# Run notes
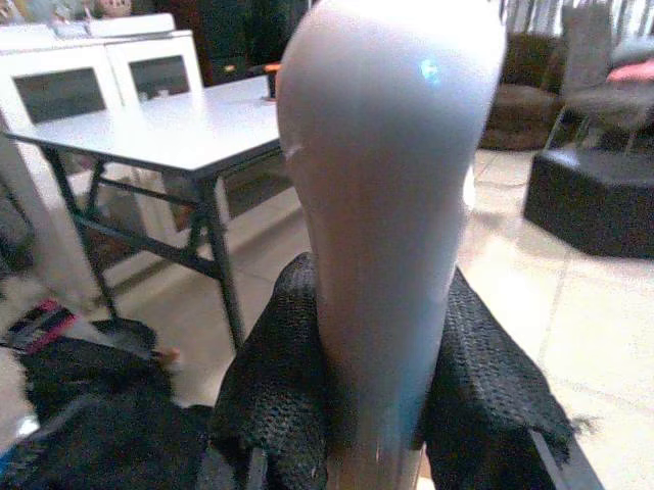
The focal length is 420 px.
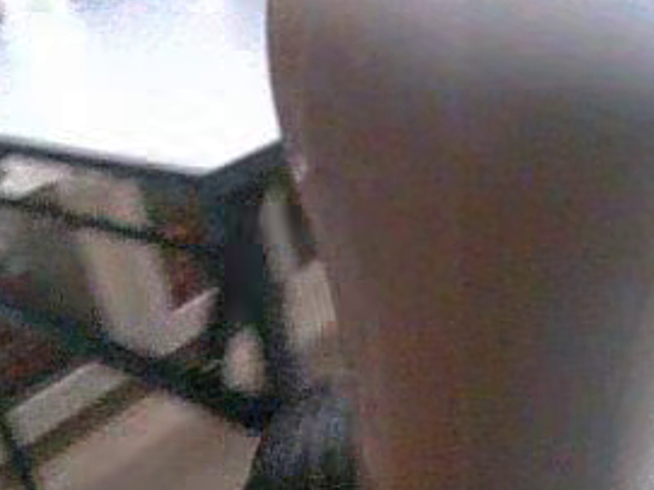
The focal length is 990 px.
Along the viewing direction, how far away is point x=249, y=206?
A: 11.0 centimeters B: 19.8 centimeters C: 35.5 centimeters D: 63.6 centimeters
D: 63.6 centimeters
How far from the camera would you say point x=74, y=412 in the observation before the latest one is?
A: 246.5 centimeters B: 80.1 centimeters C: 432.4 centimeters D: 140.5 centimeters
B: 80.1 centimeters
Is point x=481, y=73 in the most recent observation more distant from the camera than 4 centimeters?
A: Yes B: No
A: Yes
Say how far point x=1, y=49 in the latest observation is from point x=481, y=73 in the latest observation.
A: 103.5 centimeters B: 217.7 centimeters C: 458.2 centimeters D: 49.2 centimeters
A: 103.5 centimeters
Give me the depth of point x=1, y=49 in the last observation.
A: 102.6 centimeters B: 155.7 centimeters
A: 102.6 centimeters
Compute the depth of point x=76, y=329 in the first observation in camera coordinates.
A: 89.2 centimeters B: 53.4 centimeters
A: 89.2 centimeters
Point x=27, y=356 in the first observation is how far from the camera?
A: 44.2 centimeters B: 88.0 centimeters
B: 88.0 centimeters
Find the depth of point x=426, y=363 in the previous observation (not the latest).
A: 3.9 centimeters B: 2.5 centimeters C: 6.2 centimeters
C: 6.2 centimeters
